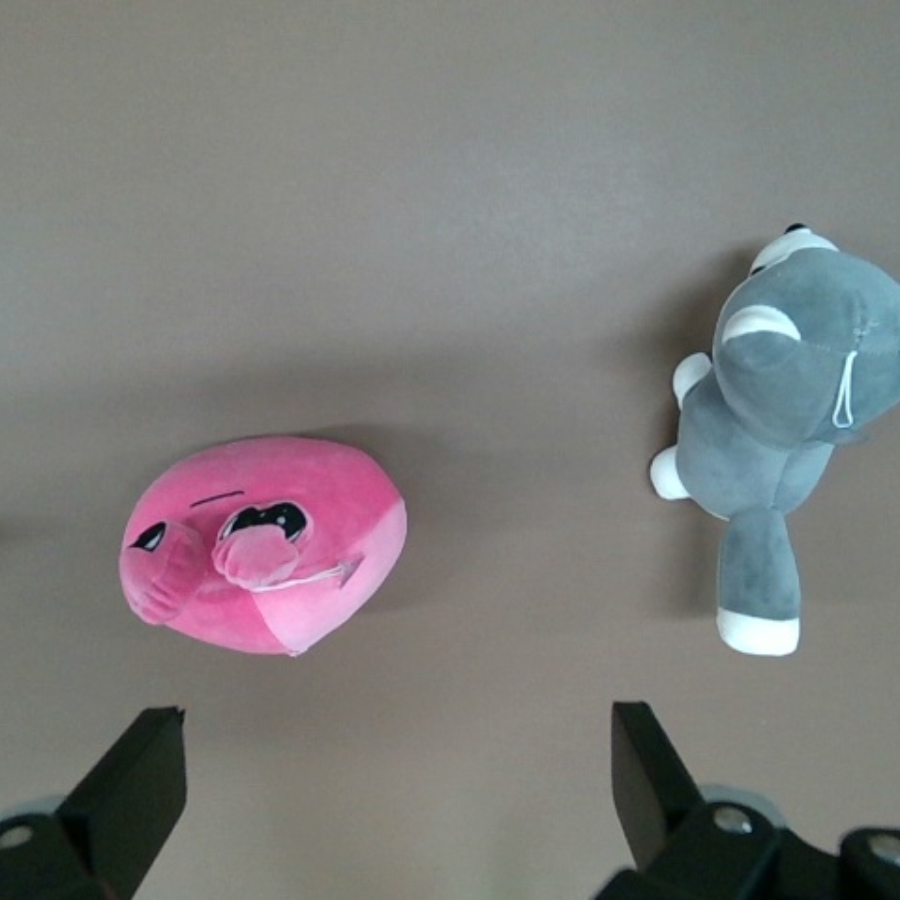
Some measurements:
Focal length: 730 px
Which sits nearest the claw tips: the pink toy at column 267, row 542 or the dog at column 790, row 422? Tell me briefly.
Answer: Closer one's the pink toy.
